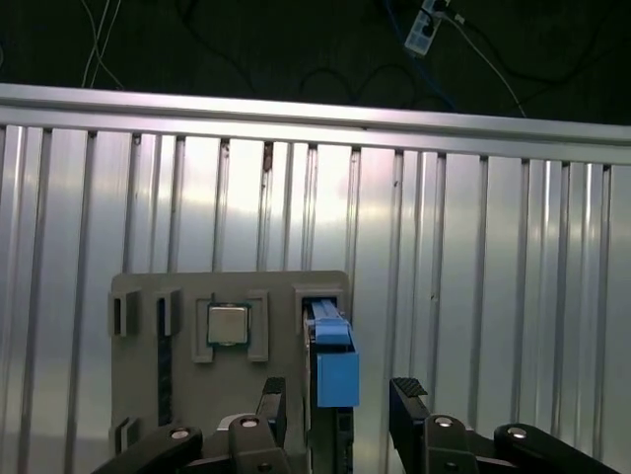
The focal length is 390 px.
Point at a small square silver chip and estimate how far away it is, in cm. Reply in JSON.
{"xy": [227, 324], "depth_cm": 32.8}
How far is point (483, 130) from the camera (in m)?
0.360
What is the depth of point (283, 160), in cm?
35.4
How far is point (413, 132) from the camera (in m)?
0.365
